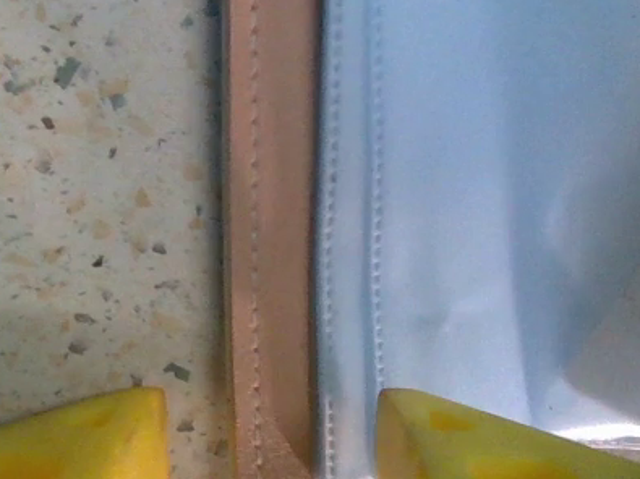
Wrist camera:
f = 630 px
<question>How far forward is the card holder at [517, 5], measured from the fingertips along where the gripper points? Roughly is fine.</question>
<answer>around 0.03m</answer>
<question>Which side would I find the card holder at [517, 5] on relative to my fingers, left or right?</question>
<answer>right</answer>
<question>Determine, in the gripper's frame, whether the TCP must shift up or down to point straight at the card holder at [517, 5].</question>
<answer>up</answer>
